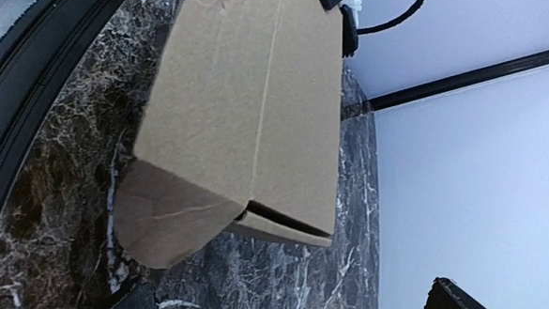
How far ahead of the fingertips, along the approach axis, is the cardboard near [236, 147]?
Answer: 3.0 cm
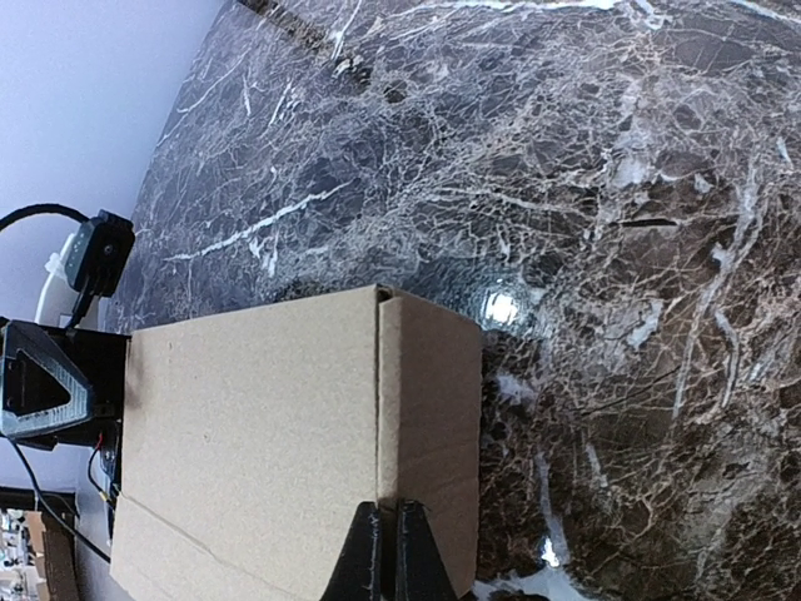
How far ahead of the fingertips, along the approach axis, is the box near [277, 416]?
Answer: 3.0 cm
